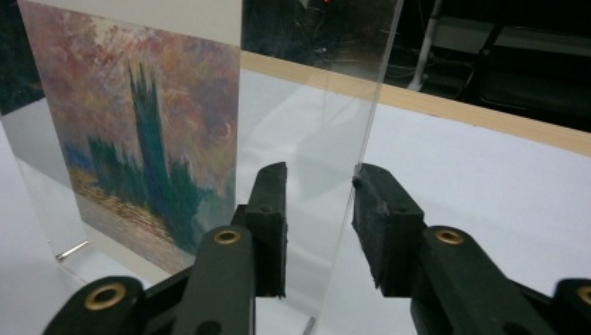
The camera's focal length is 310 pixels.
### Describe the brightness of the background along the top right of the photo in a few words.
Dark and dimly lit

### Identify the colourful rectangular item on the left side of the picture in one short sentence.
It is a picture of a painting showing bluish-green towers under a pinkish sky.

### Now determine: the panel at (307, 127) or the point at (571, 33), which is farther from the camera?
The point at (571, 33)

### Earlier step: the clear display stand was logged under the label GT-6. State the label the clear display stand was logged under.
GT-6

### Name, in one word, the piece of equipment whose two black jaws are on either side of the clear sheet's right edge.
Gripper

